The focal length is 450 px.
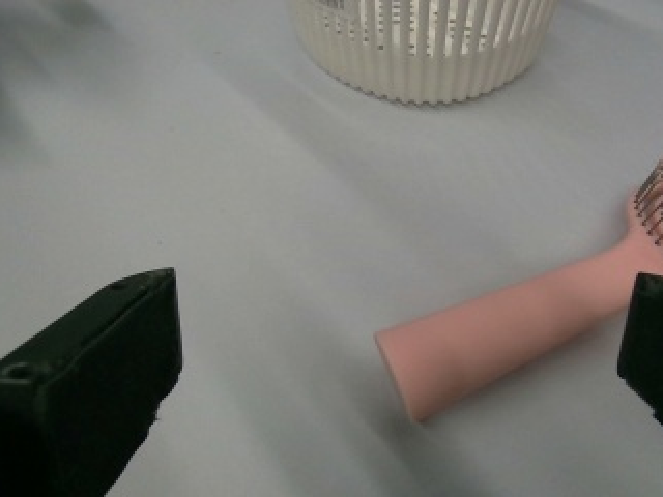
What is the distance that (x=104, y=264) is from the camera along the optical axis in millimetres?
203

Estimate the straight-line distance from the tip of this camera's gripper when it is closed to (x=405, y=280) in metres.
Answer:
0.070

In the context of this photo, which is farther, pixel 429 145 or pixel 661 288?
pixel 429 145

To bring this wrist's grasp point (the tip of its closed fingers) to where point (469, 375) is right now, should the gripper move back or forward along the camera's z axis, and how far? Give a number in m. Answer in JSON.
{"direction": "forward", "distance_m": 0.028}

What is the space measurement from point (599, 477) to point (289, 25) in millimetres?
281

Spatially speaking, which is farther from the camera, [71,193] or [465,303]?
[71,193]

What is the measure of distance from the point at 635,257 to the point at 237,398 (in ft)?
0.499

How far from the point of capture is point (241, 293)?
0.187 meters

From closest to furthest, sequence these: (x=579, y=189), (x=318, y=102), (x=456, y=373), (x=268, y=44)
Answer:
(x=456, y=373), (x=579, y=189), (x=318, y=102), (x=268, y=44)

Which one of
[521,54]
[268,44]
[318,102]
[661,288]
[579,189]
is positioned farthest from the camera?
[268,44]

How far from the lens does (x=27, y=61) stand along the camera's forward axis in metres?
0.297

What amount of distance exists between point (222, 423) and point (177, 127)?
15.9 centimetres

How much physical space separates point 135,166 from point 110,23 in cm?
14.4

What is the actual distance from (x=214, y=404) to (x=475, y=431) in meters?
0.092

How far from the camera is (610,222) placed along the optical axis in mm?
182

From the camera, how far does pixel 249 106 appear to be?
247 mm

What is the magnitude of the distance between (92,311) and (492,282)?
0.144 meters

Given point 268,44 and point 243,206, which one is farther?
point 268,44

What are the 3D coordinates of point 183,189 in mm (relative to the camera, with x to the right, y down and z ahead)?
(-71, -29, 221)

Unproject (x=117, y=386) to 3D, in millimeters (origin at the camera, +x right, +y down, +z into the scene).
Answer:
(-33, 21, 70)

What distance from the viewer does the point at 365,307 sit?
17.6 centimetres

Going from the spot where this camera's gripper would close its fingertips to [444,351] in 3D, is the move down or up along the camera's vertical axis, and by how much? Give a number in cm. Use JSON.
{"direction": "down", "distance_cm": 2.6}

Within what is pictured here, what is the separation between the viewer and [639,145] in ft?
0.660

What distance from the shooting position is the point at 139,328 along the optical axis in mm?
77

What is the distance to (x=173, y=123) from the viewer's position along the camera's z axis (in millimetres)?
248

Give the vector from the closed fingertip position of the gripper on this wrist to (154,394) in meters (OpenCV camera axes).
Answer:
(-0.046, 0.019, -0.031)

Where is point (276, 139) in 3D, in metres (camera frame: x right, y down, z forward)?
(-0.028, -0.055, 0.231)
